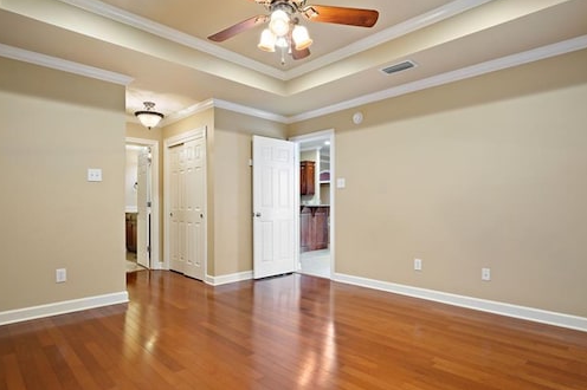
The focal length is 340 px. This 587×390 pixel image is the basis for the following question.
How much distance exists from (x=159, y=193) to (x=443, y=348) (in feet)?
16.0

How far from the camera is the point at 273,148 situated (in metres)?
5.20

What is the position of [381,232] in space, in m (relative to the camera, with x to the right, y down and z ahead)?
(1.13, 0.48, 4.34)

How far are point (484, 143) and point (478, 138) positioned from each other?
0.08 metres

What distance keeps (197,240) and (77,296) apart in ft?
5.78

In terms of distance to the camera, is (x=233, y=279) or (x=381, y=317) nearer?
(x=381, y=317)

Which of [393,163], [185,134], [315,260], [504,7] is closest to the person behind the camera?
[504,7]

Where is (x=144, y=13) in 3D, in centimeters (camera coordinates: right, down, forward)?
(-132, -161, 309)

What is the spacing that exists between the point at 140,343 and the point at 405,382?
6.53ft

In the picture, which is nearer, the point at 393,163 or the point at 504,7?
the point at 504,7

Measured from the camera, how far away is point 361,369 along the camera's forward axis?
2.21 metres

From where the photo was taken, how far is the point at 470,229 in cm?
358

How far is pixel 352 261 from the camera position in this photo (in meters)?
4.63

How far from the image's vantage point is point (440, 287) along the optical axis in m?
3.76

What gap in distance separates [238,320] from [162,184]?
3433 millimetres

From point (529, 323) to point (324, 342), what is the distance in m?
1.96

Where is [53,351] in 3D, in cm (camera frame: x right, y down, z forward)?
(-178, 117, 247)

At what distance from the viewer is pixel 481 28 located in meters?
2.85

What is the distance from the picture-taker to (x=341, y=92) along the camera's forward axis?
4362mm

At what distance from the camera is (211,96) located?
14.8 ft

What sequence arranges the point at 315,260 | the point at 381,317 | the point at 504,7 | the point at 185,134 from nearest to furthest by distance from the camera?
1. the point at 504,7
2. the point at 381,317
3. the point at 185,134
4. the point at 315,260

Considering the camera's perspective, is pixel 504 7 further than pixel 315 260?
No

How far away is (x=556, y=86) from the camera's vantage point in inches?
122
